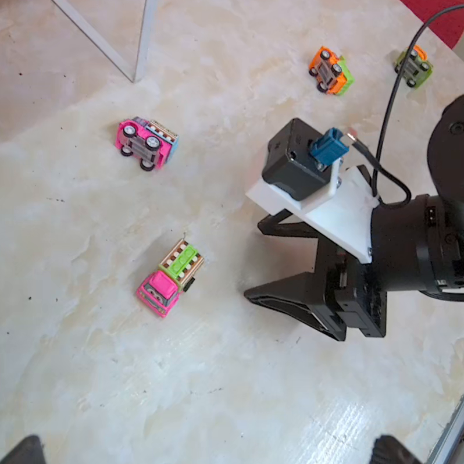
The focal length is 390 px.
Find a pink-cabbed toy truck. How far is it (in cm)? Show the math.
Location: (146, 140)
Edges: (119, 127), (170, 158)
Apparent span = √((170 - 119)² + (158 - 127)²) = 60 px
Physical span ≈ 5.0 cm
Distance from the camera = focal length × physical span / apparent span = 390 × 5.0 / 60 = 32.5 cm
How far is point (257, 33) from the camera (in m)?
0.479
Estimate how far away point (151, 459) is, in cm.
26.7
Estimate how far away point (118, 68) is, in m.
0.399
